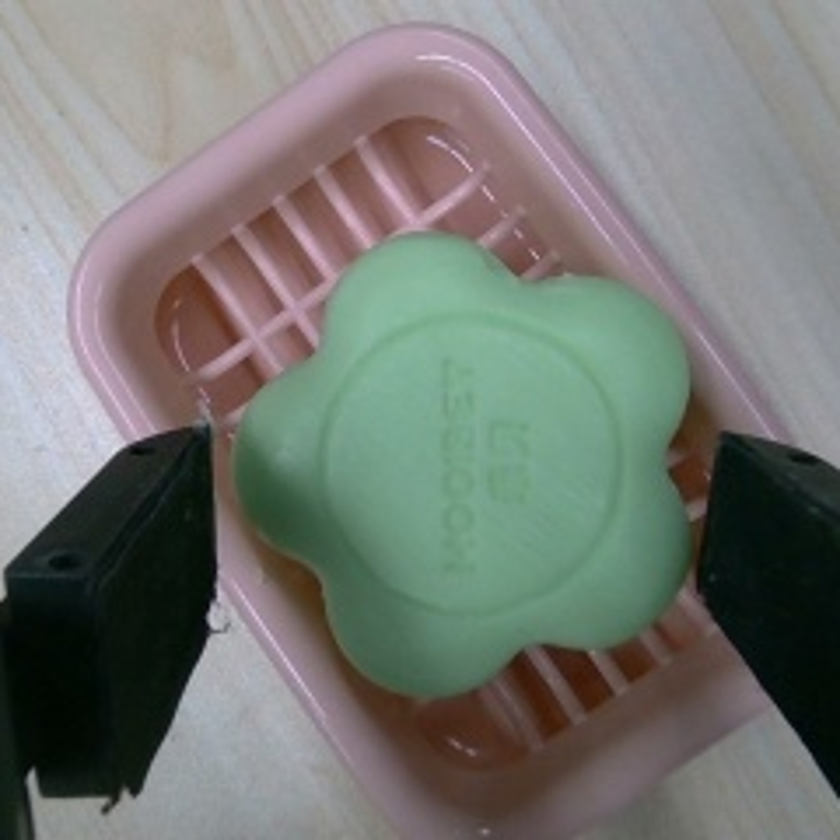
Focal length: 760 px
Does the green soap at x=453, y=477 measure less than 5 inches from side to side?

yes

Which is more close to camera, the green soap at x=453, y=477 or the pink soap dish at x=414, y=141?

the green soap

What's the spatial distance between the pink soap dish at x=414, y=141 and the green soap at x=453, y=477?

approx. 6.4 centimeters

